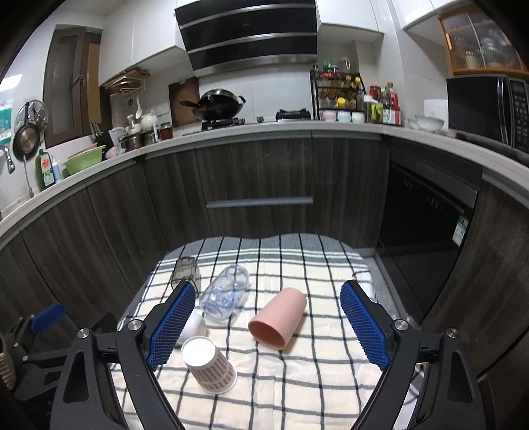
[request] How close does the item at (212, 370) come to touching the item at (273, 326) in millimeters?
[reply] 76 mm
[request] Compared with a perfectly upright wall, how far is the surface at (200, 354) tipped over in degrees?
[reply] 85°
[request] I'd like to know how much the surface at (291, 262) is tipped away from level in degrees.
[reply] 0°
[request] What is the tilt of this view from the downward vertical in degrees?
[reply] 65°
